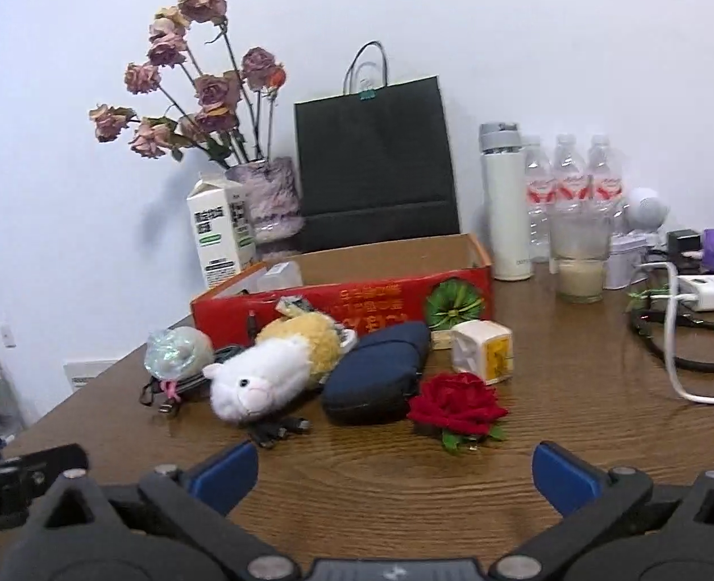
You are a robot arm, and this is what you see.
### Please identify which of the surface at (631, 189) and the red cardboard box near (338, 297) is nearest the camera. Answer in a sentence.
Of the surface at (631, 189) and the red cardboard box near (338, 297), the one in front from the camera's view is the red cardboard box near (338, 297).

### Can the camera see the iridescent ball right now?
Yes

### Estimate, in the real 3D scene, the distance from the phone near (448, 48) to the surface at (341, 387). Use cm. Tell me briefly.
No phone in view, so I can't say.

### what depth is the white flask at
Use cm. Tell me briefly.
The white flask is at a depth of 56.3 cm.

### In this picture, how far from the camera is the dark blue pouch? Use cm. Answer in a sentence.
Judging by eye, the dark blue pouch is 28.0 cm from the camera.

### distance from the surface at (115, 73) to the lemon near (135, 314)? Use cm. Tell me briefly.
There isn't a lemon in this view.

